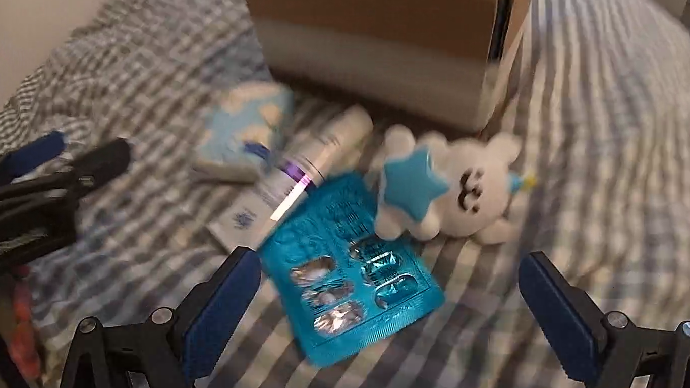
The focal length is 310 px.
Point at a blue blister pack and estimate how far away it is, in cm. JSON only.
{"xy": [350, 288], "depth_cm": 13.4}
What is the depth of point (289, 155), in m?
0.18
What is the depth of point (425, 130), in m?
0.20
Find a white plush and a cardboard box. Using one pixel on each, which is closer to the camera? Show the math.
White plush: at (473, 167), depth ≈ 13.3 cm
Cardboard box: at (406, 40), depth ≈ 15.5 cm
Compare the depths: 13.3 < 15.5
Closer: white plush
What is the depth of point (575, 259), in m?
0.12
